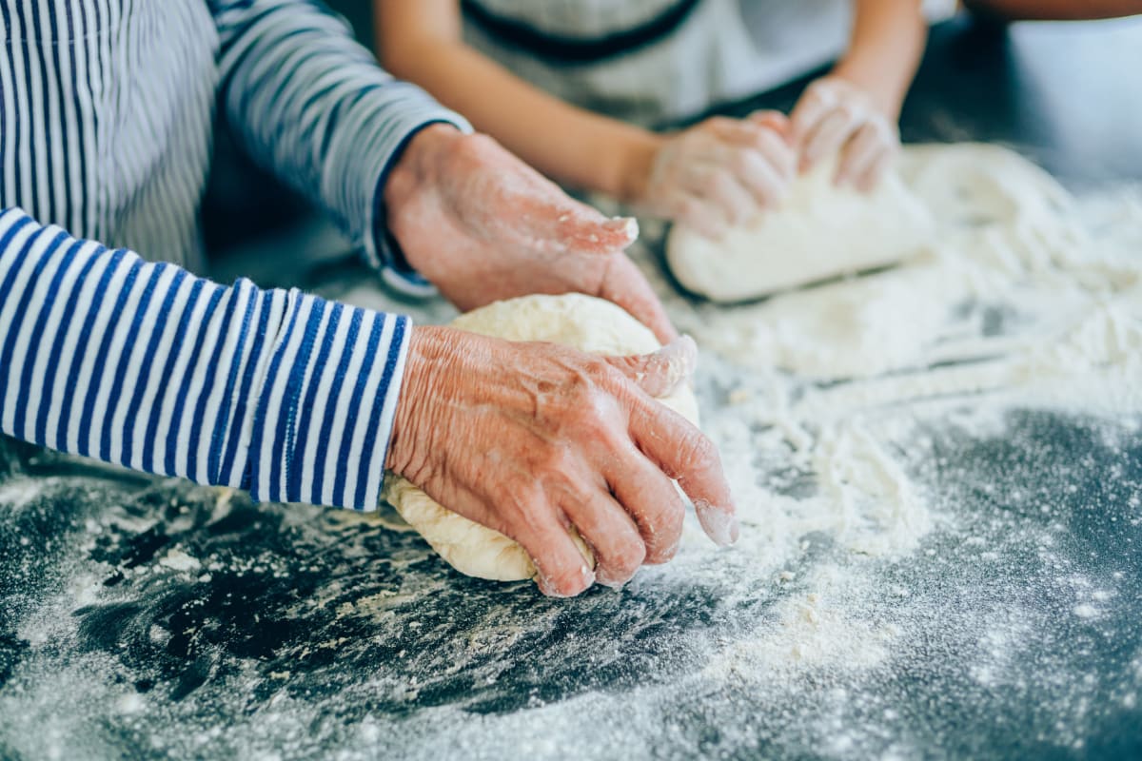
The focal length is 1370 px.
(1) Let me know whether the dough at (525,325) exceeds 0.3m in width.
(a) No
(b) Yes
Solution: a
